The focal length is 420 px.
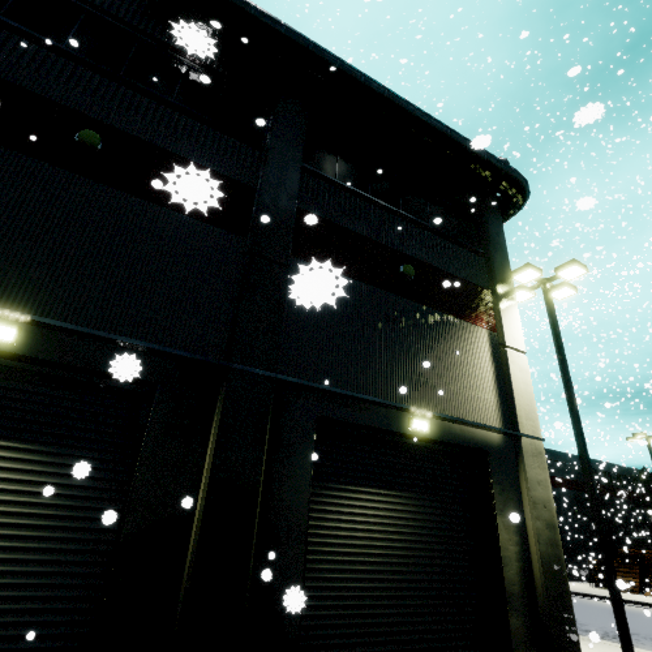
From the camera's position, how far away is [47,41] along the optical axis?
319 inches

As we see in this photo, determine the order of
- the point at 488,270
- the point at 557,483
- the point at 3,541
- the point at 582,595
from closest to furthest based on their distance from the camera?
the point at 3,541 < the point at 488,270 < the point at 582,595 < the point at 557,483

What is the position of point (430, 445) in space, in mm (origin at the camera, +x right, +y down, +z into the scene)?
(2566, 2869, 10334)

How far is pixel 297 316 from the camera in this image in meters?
9.11

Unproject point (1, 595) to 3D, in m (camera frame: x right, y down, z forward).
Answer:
(-4.19, 3.48, 5.64)

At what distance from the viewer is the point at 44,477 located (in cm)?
626

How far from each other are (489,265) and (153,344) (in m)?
10.8

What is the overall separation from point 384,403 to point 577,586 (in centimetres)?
3462

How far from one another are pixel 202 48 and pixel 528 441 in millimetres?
12059

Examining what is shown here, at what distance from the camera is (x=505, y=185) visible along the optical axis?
14.3 metres

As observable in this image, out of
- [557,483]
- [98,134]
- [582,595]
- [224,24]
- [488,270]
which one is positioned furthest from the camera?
[557,483]

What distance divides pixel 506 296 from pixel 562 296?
7.51 feet

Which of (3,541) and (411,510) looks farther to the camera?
(411,510)

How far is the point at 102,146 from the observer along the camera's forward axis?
26.4ft

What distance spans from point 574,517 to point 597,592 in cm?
1309

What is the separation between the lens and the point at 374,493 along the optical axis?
8.98 metres

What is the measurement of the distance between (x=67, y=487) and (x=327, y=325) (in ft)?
18.1

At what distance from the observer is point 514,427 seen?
1134 cm

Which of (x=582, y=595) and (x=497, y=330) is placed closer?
(x=497, y=330)

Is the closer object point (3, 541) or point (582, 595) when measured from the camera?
point (3, 541)

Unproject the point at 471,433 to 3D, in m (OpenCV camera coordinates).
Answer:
(3.63, 2.65, 10.57)

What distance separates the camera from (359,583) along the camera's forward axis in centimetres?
816

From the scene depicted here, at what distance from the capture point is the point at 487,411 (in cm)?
1116
